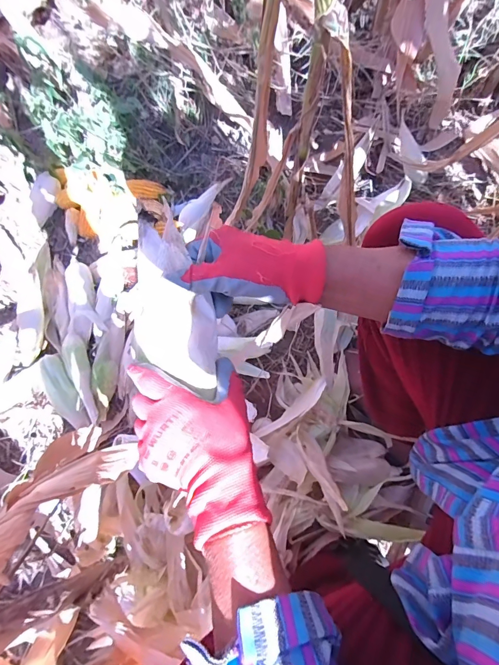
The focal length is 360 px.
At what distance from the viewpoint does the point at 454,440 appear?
385 millimetres

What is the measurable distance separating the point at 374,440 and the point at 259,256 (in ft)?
1.648

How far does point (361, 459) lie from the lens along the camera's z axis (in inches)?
25.18

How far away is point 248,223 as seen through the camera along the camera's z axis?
2.352 feet

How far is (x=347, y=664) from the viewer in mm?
301

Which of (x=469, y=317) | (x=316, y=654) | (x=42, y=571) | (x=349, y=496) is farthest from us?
(x=42, y=571)

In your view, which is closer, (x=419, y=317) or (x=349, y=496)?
(x=419, y=317)

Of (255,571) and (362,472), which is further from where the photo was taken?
(362,472)

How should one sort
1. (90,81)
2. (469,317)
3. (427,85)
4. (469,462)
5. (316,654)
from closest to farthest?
1. (316,654)
2. (469,317)
3. (469,462)
4. (427,85)
5. (90,81)

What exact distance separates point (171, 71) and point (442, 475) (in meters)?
1.054

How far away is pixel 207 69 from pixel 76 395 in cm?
84.1

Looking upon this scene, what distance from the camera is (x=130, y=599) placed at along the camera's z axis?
1.825ft

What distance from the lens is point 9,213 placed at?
1062 mm

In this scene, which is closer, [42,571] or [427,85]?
[42,571]

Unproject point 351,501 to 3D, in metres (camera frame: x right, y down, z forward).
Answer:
(0.168, 0.279, 0.594)

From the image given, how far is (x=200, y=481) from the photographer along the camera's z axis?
27.3cm

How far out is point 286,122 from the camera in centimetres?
95.4

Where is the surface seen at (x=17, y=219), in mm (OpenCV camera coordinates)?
(-682, -333, 1055)

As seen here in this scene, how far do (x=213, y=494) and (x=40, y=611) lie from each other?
0.723 ft

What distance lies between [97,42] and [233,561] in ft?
5.020

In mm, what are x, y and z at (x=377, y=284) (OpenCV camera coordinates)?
(113, -42, 317)

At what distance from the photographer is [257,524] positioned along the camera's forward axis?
0.260 metres

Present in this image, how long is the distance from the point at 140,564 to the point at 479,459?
50.0 cm
